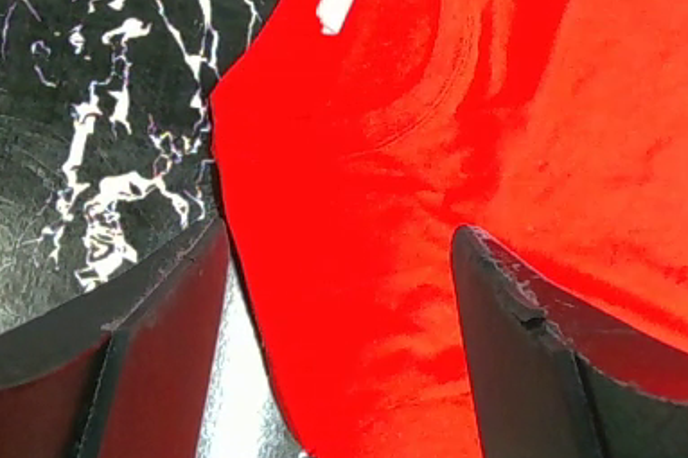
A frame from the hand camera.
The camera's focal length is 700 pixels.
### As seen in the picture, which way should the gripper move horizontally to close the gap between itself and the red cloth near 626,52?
Right

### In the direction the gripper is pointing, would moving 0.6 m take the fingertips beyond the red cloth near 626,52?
Yep

